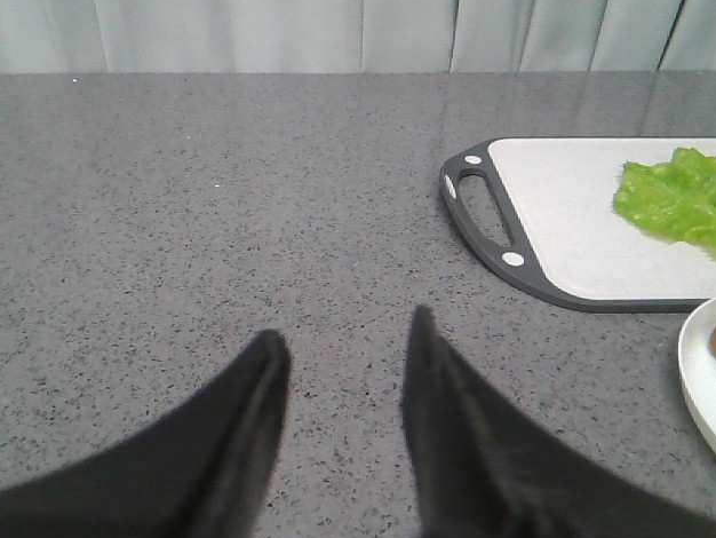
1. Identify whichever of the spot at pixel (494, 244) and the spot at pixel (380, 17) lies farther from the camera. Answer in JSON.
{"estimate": "spot at pixel (380, 17)"}
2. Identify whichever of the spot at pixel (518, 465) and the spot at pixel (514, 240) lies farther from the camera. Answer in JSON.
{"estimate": "spot at pixel (514, 240)"}
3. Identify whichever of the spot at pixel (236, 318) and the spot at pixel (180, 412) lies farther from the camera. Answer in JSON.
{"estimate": "spot at pixel (236, 318)"}
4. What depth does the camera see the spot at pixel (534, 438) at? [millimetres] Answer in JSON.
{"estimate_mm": 81}
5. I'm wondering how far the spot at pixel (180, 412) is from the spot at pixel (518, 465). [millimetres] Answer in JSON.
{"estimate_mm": 48}
